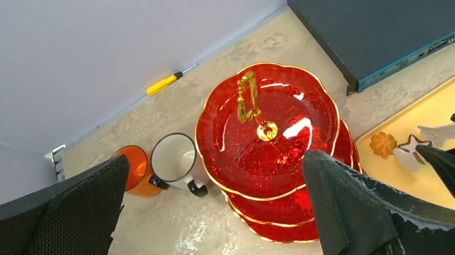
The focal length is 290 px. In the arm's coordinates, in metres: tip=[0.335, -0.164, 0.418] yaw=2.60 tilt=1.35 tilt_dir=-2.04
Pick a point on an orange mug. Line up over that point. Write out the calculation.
Orange mug: at (145, 185)
Where the gripper would land: (288, 223)
Offset right in the picture ~ -0.263 m
Offset up in the picture ~ 0.084 m
Picture right, in the arm's axes = (cos(yaw), sin(yaw)) = (cos(2.60), sin(2.60)) = (-0.857, 0.516)
Picture up, in the arm's axes = (-sin(yaw), cos(yaw)) = (-0.516, -0.857)
Move = offset right * picture right + offset up * picture up = -0.263 * (-0.857, 0.516) + 0.084 * (-0.516, -0.857) = (0.182, -0.208) m
Target = tip + move = (0.335, -0.164) + (0.182, -0.208) = (0.517, -0.372) m
Length of the move = sqrt(0.182**2 + (-0.208)**2) = 0.276 m
Lined up already (within 0.02 m)? 0.276 >= 0.02, so no
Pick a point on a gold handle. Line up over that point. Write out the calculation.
Gold handle: at (266, 131)
Where the gripper would land: (288, 223)
Offset right in the picture ~ -0.006 m
Offset up in the picture ~ 0.087 m
Picture right, in the arm's axes = (cos(yaw), sin(yaw)) = (cos(2.60), sin(2.60)) = (-0.857, 0.516)
Picture up, in the arm's axes = (-sin(yaw), cos(yaw)) = (-0.516, -0.857)
Move = offset right * picture right + offset up * picture up = -0.006 * (-0.857, 0.516) + 0.087 * (-0.516, -0.857) = (-0.040, -0.078) m
Target = tip + move = (0.335, -0.164) + (-0.040, -0.078) = (0.295, -0.242) m
Length of the move = sqrt((-0.040)**2 + (-0.078)**2) = 0.088 m
Lined up already (within 0.02 m)? 0.088 >= 0.02, so no
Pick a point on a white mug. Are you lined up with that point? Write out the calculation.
White mug: at (176, 162)
Where the gripper would land: (288, 223)
Offset right in the picture ~ -0.209 m
Offset up in the picture ~ 0.126 m
Picture right, in the arm's axes = (cos(yaw), sin(yaw)) = (cos(2.60), sin(2.60)) = (-0.857, 0.516)
Picture up, in the arm's axes = (-sin(yaw), cos(yaw)) = (-0.516, -0.857)
Move = offset right * picture right + offset up * picture up = -0.209 * (-0.857, 0.516) + 0.126 * (-0.516, -0.857) = (0.114, -0.216) m
Target = tip + move = (0.335, -0.164) + (0.114, -0.216) = (0.449, -0.380) m
Length of the move = sqrt(0.114**2 + (-0.216)**2) = 0.244 m
Lined up (within 0.02 m)? 0.244 >= 0.02, so no
